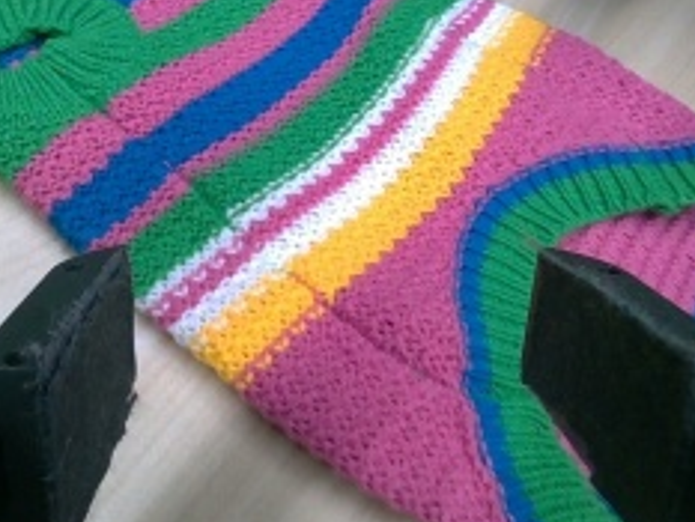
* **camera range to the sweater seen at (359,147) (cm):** 18.6
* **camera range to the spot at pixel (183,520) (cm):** 13.8
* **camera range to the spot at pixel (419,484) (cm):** 14.2
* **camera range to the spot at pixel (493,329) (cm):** 16.7
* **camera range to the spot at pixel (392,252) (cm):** 17.2
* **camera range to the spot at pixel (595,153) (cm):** 20.1
